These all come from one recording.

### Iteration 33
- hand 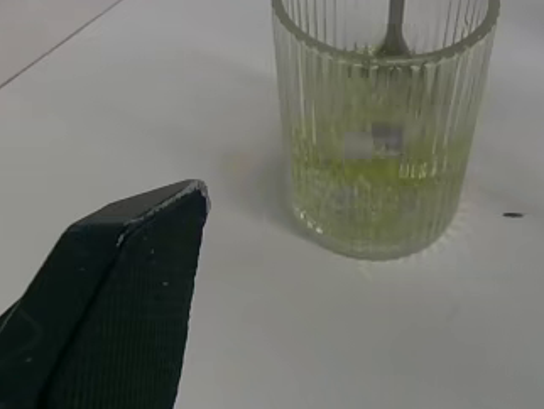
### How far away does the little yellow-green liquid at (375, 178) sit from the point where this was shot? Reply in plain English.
Somewhere near 8.8 inches.

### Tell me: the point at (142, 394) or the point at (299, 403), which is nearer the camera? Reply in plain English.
Should be the point at (142, 394).

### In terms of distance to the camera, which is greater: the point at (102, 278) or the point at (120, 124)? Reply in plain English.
It's the point at (120, 124).

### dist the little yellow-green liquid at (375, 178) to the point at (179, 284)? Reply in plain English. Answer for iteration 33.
About 5.5 inches apart.

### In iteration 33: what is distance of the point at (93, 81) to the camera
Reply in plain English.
Approximately 12.4 inches.


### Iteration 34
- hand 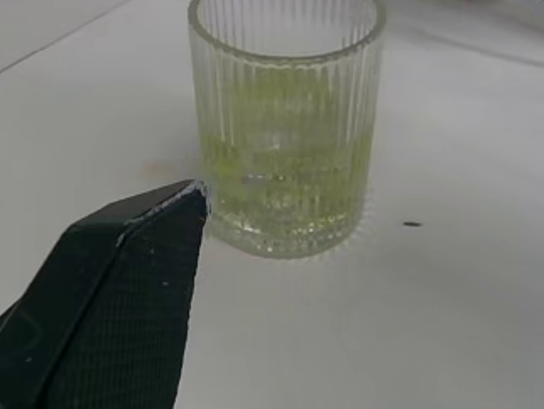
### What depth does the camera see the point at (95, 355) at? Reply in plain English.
Close to 2.8 inches.

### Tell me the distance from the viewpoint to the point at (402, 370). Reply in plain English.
Roughly 9.1 inches.

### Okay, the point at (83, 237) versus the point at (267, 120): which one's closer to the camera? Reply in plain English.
the point at (83, 237)

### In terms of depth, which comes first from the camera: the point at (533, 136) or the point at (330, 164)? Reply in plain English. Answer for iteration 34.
The point at (330, 164).

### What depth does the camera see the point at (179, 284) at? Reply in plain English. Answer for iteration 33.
I'd say 3.6 inches.

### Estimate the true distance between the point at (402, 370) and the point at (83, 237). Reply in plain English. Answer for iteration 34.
It's about 6.8 inches.

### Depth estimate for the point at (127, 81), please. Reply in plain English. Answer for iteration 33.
It's about 12.3 inches away.

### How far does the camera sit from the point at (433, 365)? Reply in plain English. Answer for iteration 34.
Approximately 9.1 inches.

